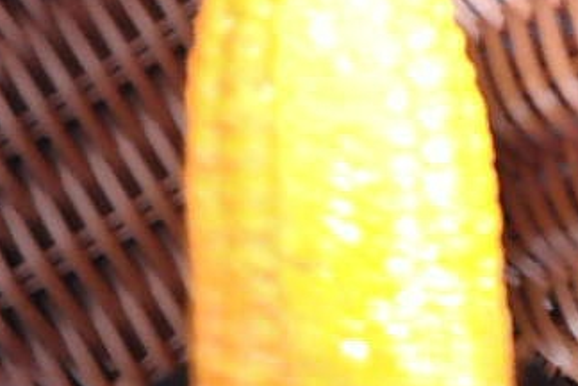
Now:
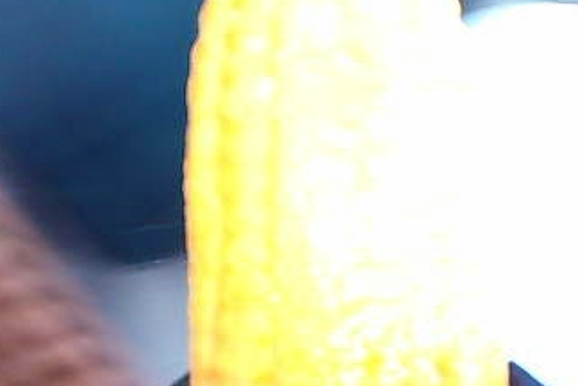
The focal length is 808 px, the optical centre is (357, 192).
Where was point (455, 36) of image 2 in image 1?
moved
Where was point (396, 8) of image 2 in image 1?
moved
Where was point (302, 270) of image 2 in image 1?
moved
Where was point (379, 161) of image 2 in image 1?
moved
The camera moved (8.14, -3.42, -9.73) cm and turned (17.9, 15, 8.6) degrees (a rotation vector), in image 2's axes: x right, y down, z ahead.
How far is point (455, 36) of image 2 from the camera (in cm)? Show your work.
Match in image 1: it moved, so can't triangulate
Depth ≈ 10.7 cm
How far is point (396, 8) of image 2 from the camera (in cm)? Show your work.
Match in image 1: it moved, so can't triangulate
Depth ≈ 9.8 cm
